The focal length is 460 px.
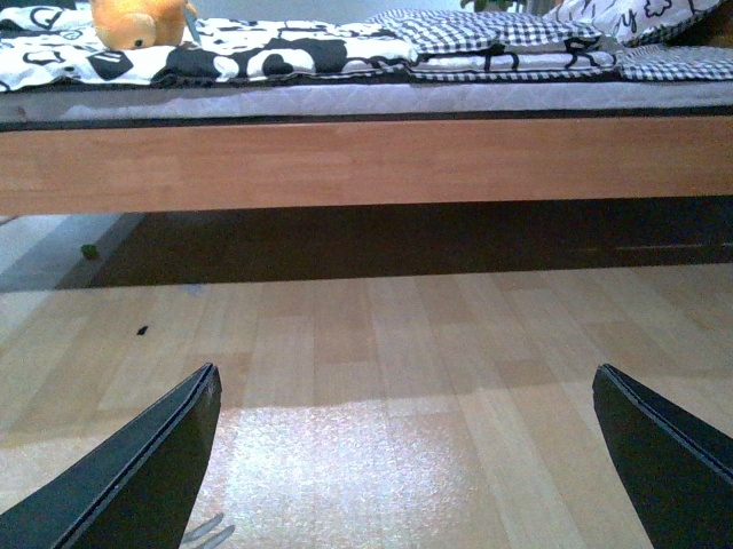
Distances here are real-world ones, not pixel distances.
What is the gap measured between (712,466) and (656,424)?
0.011 meters

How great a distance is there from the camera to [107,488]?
6.5 cm

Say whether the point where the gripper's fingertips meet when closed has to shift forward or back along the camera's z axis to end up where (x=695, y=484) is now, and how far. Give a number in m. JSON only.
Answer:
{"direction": "back", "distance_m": 0.027}

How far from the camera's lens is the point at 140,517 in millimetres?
72

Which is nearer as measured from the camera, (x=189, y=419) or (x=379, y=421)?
(x=189, y=419)

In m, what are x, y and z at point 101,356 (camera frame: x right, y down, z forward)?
(-0.531, 0.154, 0.906)

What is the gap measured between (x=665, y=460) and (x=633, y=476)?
0.011 metres

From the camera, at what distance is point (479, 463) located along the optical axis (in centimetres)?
70.0

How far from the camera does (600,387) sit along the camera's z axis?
3.90 inches

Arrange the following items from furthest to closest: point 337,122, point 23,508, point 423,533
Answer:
point 337,122, point 423,533, point 23,508

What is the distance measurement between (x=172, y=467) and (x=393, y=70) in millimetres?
924

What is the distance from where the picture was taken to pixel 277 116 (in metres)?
0.882

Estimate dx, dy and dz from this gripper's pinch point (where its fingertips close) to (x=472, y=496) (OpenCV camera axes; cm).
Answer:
(14.5, 29.0, 55.0)

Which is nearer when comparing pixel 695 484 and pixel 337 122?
pixel 695 484

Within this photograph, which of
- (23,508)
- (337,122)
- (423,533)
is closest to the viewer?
(23,508)

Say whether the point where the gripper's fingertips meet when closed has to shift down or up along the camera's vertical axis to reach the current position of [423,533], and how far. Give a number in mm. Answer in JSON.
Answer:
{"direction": "down", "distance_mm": 317}

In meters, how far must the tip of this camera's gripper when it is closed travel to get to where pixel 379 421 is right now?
0.720

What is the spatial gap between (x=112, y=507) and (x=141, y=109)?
3.098 feet

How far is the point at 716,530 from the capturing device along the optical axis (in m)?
0.071

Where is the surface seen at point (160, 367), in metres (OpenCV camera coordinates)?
(-0.397, 0.171, 0.878)

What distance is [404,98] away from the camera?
2.878 ft

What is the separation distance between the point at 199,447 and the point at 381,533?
603mm

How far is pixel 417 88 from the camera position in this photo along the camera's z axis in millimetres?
867

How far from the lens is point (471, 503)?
640 millimetres

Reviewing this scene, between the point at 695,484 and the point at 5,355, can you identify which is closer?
the point at 695,484

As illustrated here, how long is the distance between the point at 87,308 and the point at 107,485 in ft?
3.757

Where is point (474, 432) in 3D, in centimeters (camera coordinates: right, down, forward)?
(18.1, 25.6, 75.7)
